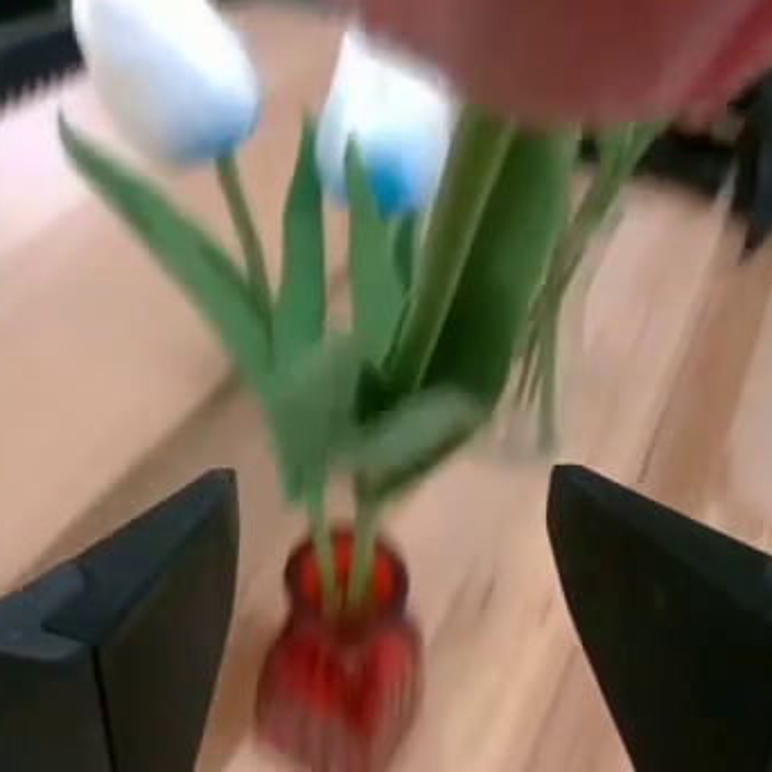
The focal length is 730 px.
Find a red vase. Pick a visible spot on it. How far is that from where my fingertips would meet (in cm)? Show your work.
Where the fingertips would meet: at (402, 501), depth: about 11.0 cm
Red vase: at (341, 673), depth: about 23.4 cm
Ahead = object depth - fingertip depth = 23.4 - 11.0 = 12.4 cm
Right of the fingertips: about -0.8 cm
Down from the fingertips: about 7.8 cm
Straight-line distance = sqrt(ahead^2 + right^2 + down^2) = sqrt(12.4^2 + (-0.8)^2 + 7.8^2) = 14.7 cm
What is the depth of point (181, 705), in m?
0.079
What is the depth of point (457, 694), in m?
0.305
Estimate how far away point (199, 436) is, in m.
0.213
